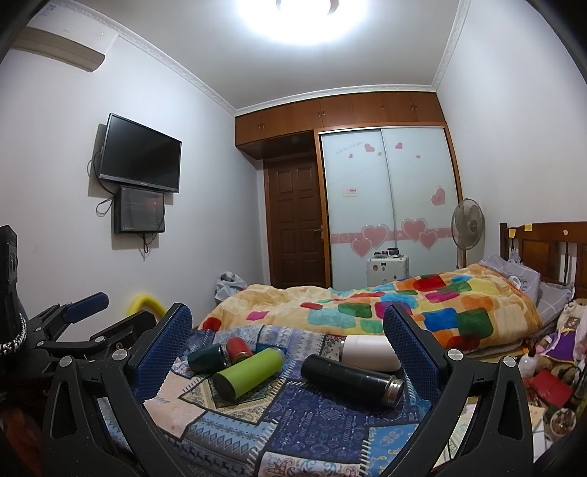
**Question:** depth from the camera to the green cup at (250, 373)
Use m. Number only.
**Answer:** 0.39

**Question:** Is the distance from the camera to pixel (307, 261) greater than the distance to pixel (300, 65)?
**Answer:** yes

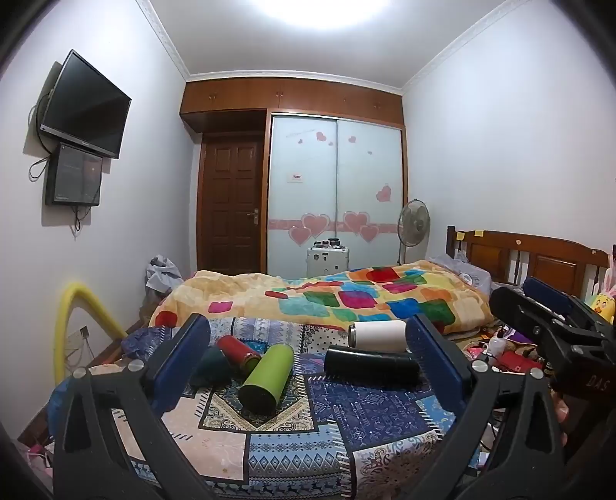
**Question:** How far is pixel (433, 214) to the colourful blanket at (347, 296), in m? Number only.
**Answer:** 1.48

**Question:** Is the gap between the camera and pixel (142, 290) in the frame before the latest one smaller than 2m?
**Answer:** yes

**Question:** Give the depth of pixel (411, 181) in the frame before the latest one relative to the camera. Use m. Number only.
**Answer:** 2.01

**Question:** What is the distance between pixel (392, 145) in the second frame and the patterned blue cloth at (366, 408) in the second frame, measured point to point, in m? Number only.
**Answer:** 2.61

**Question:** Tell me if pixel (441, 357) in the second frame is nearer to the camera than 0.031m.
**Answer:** no

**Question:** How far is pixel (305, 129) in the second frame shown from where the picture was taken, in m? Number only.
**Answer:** 2.25

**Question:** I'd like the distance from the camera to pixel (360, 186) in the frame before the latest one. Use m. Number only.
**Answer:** 2.21

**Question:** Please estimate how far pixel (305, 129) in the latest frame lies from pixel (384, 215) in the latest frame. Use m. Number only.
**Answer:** 1.23

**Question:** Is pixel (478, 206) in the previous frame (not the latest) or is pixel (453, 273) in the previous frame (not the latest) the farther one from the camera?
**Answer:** pixel (478, 206) in the previous frame (not the latest)

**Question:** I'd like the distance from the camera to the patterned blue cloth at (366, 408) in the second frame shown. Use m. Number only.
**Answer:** 0.32

